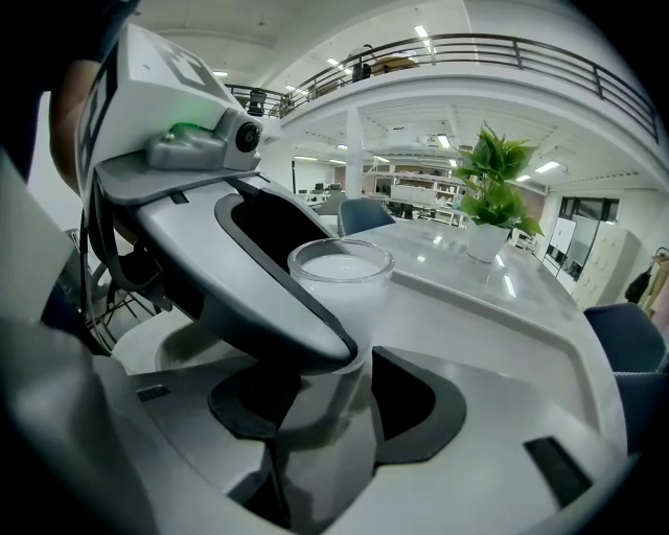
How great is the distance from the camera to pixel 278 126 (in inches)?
127.42

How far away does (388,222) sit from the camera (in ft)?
2.58

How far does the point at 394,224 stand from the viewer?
657 mm

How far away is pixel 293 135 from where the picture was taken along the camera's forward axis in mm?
3573

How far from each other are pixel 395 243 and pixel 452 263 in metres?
0.16

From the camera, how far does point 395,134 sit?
1.85 meters

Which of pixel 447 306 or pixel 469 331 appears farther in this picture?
pixel 447 306

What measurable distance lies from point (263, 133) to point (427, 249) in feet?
15.95

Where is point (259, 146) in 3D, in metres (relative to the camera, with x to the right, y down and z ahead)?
(-2.419, -3.933, 4.007)

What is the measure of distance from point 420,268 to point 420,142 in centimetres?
269.4

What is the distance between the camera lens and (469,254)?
14.38 inches

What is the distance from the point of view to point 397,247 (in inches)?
15.94

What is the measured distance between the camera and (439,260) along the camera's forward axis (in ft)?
1.11

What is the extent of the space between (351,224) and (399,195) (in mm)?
2171

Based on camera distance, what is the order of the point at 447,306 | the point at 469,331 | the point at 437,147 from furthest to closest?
the point at 437,147
the point at 447,306
the point at 469,331

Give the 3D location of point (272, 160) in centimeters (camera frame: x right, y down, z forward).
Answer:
(-214.4, -371.6, 452.6)

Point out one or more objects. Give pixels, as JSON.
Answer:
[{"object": "cup", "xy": [336, 277]}]

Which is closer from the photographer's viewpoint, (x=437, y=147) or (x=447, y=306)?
(x=447, y=306)
